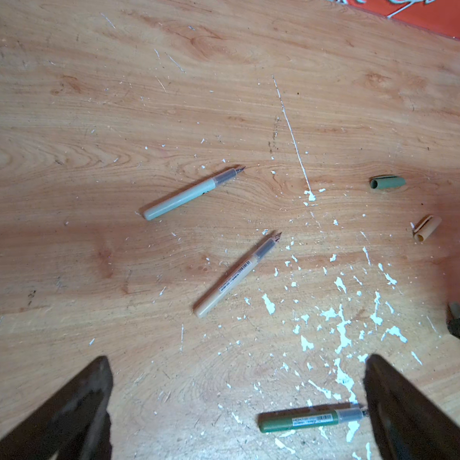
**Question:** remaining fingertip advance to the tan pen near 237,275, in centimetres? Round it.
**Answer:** I'd say 15 centimetres.

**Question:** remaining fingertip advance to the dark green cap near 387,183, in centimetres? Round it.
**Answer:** I'd say 29 centimetres.

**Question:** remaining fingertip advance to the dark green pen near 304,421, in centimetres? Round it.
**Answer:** I'd say 8 centimetres.

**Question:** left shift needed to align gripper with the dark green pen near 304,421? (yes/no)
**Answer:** no

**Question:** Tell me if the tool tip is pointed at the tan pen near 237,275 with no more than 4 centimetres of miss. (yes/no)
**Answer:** no

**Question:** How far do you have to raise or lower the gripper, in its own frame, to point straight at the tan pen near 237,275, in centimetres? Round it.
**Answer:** Shift 8 centimetres down.

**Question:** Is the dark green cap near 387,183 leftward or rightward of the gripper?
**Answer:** Right, that's it.

